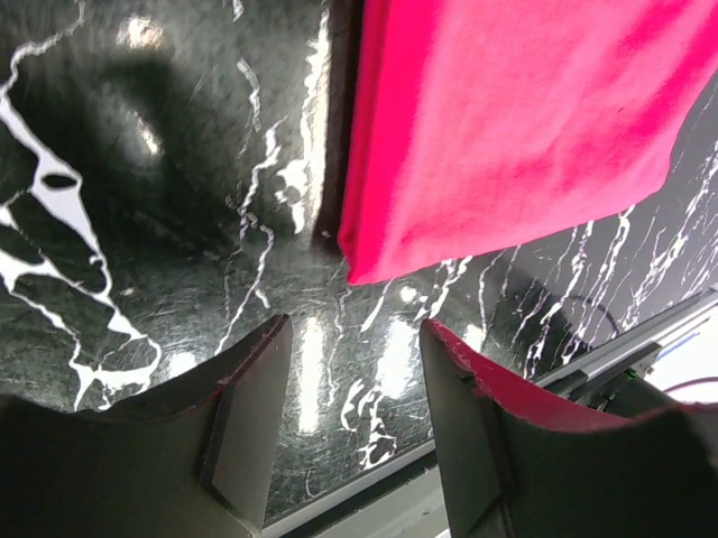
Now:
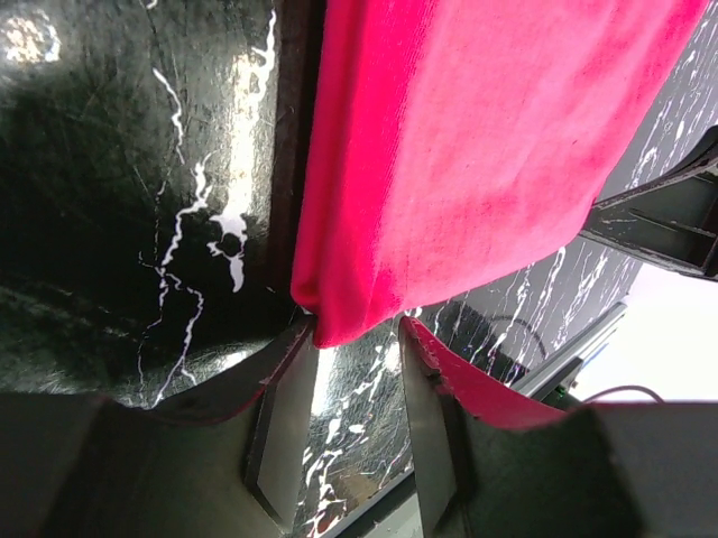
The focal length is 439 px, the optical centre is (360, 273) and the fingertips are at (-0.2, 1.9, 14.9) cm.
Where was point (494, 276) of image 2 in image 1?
[529, 236]
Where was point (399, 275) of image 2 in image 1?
[432, 227]
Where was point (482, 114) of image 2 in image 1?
[513, 86]
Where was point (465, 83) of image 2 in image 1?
[492, 59]
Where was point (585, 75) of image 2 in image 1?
[627, 44]
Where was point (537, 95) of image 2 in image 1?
[571, 66]
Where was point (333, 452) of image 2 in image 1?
[383, 389]
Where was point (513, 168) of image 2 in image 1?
[547, 135]
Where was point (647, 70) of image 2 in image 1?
[708, 33]
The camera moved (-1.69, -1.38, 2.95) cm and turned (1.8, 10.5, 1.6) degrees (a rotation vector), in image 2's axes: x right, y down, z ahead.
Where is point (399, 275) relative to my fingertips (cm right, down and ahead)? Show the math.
Same point in image 1: (432, 227)
Lens distortion: small
With the camera's turn undone = (432, 227) rotated by (-1.8, -10.5, -1.6) degrees = (350, 241)
Shift in x = 350 − 399 = -49 px
Pixels from centre = 350 − 360 = -10 px
Depth = (focal length × move right − pixels from centre × move ahead) ÷ shift = (439 × (-1.69) − (-10) × 2.95) ÷ (-49) = (-741.91 − (-29.5)) ÷ (-49) = -712.41 ÷ (-49) = 14.5 cm
Right of the camera = (x − centre x) × depth ÷ focal length = (399 − 360) × 14.5 ÷ 439 = 1.3 cm
Down from the camera = (y − centre y) × depth ÷ focal length = (275 − 273) × 14.5 ÷ 439 = 0.1 cm
From the fingertips = (right, down, depth) − fingertips = (1.3, 0.1, 14.5) − (-0.2, 1.9, 14.9) = (1.5, -1.8, -0.4) cm
Is that point where the fingertips would close? maybe
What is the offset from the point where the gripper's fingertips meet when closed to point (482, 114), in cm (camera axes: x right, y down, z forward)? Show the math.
Same point in image 1: (513, 86)
Lens distortion: small
With the camera's turn undone = (513, 86) rotated by (-1.8, -10.5, -1.6) degrees = (421, 107)
Shift in x = 421 − 482 = -61 px
Pixels from centre = 421 − 360 = 61 px
Depth = (focal length × move right − pixels from centre × move ahead) ÷ shift = (439 × (-1.69) − 61 × 2.95) ÷ (-61) = (-741.91 − 179.95) ÷ (-61) = -921.86 ÷ (-61) = 15.1 cm
Right of the camera = (x − centre x) × depth ÷ focal length = (482 − 360) × 15.1 ÷ 439 = 4.2 cm
Down from the camera = (y − centre y) × depth ÷ focal length = (114 − 273) × 15.1 ÷ 439 = -5.5 cm
From the fingertips = (right, down, depth) − fingertips = (4.2, -5.5, 15.1) − (-0.2, 1.9, 14.9) = (4.4, -7.4, 0.2) cm
Is that point where the fingertips would close? no
